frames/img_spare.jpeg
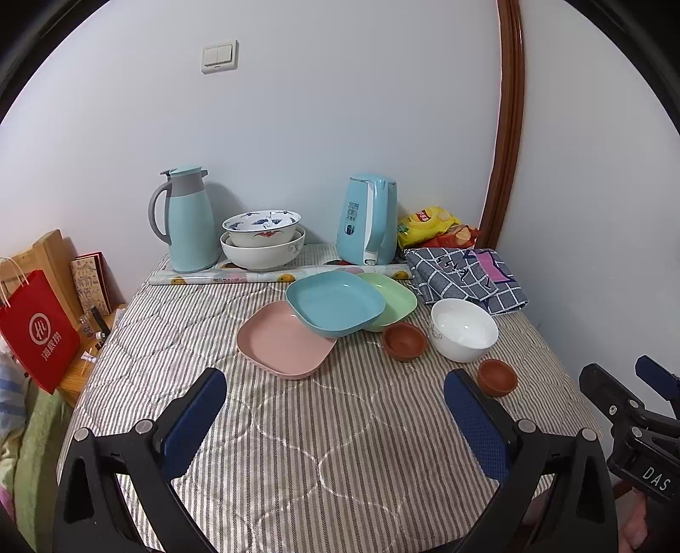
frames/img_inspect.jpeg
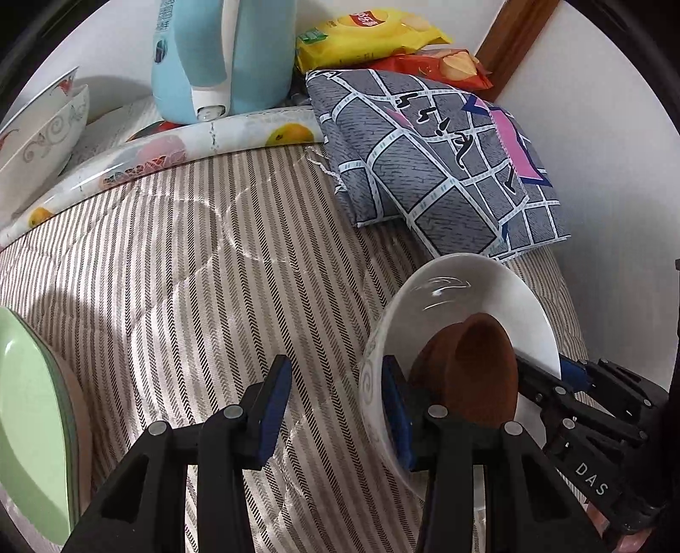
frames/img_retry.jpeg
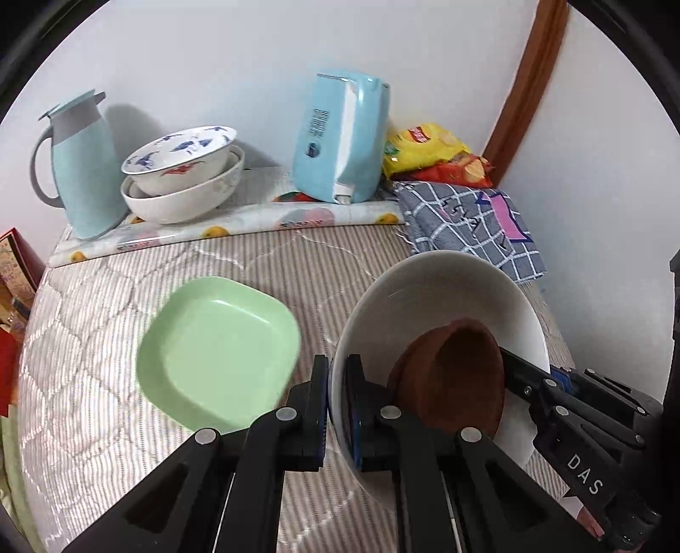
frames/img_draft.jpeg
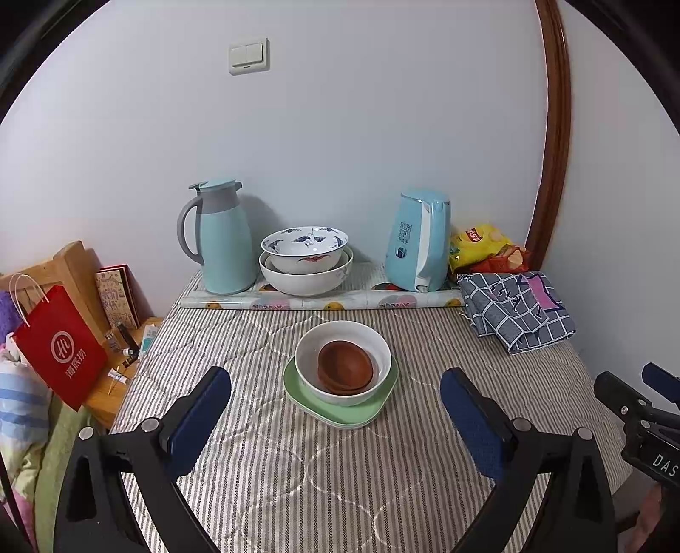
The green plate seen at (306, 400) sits 12.9 inches from the camera.
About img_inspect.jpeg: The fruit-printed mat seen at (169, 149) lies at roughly 5.6 inches from the camera.
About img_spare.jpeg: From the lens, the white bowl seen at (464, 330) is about 16.6 inches away.
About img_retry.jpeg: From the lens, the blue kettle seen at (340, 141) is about 12.0 inches away.
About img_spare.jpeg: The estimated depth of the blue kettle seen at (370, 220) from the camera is 20.9 inches.
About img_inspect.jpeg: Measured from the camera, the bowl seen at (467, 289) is 5.0 inches away.
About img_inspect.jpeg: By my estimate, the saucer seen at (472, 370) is 4.3 inches from the camera.
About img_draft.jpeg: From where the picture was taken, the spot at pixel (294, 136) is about 19.6 inches away.
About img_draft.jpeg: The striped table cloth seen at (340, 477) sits 10.2 inches from the camera.
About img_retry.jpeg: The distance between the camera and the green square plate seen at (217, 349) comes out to 9.2 inches.
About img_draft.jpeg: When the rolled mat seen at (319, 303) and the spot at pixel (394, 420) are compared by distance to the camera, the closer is the spot at pixel (394, 420).
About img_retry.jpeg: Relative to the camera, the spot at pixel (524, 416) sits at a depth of 4.2 inches.
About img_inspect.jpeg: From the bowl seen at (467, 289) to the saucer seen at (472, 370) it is 1.7 inches.
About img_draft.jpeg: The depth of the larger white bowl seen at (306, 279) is 18.4 inches.
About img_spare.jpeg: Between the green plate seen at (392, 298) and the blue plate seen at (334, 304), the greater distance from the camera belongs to the green plate.
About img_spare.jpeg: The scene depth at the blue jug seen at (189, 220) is 19.4 inches.
